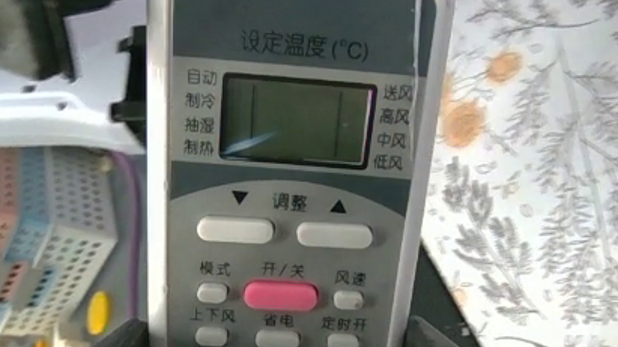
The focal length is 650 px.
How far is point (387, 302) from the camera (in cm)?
12.9
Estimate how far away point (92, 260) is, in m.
0.77
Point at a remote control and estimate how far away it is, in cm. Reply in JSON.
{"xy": [301, 20], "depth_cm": 11.0}
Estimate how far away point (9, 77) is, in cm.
42.7
